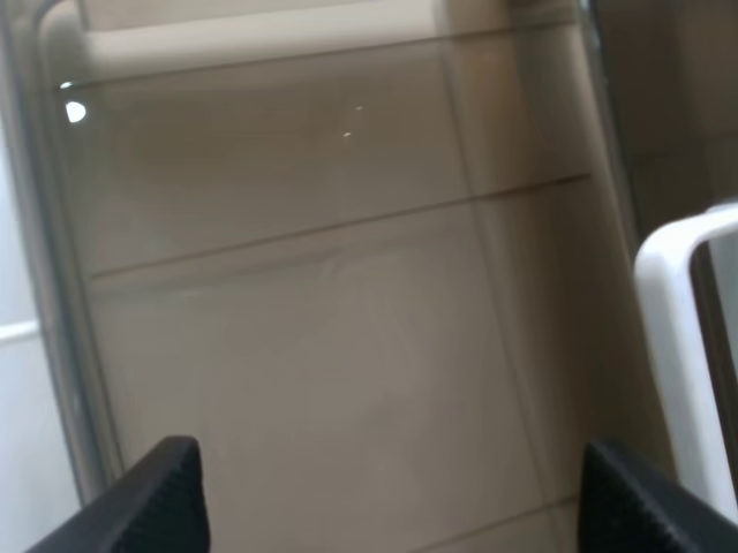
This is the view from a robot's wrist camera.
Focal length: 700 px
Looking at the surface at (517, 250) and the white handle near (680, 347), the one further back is the surface at (517, 250).
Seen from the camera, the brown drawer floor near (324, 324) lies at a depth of 276 mm.
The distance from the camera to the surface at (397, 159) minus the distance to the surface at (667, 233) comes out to 117 mm.
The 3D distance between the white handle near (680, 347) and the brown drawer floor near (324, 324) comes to 143 mm.
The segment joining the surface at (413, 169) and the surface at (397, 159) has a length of 8 mm.
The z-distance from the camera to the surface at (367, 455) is 283 mm.
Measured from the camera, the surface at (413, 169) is 287 mm away.
